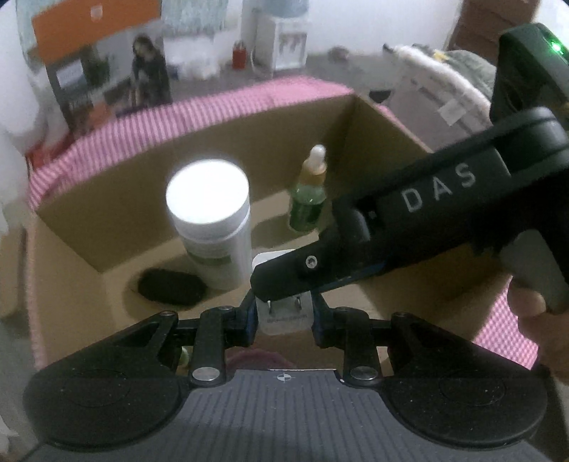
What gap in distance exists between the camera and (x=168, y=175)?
0.640ft

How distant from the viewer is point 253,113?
0.635ft

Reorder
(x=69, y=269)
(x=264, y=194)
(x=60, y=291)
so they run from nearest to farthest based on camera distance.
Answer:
(x=60, y=291)
(x=69, y=269)
(x=264, y=194)

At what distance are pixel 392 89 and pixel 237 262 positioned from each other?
0.70 metres

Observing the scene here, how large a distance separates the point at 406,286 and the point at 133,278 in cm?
26.3

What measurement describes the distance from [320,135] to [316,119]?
2.4cm

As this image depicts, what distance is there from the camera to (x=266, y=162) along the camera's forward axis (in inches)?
9.77

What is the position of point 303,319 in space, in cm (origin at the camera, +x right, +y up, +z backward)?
(0.7, -3.9, -12.5)

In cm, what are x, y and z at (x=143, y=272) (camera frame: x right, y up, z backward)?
(-13.3, -3.3, -22.2)

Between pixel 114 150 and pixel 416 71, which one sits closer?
pixel 114 150

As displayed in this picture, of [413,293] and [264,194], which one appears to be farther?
[264,194]

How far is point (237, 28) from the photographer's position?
4.068ft

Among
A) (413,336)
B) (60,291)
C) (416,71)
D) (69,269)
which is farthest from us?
(416,71)

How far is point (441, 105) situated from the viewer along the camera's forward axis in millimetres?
519

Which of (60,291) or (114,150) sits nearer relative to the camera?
(60,291)

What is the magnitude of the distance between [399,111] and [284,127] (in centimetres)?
59.8

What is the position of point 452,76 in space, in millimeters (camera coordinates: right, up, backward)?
(378, 370, -453)

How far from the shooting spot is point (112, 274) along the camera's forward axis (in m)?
0.22

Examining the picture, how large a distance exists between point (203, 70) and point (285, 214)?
4.683ft

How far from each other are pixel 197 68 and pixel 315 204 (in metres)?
1.48

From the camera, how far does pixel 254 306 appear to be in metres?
0.12

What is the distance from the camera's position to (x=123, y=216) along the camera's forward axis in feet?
0.65

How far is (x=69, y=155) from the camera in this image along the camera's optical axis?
0.26 m
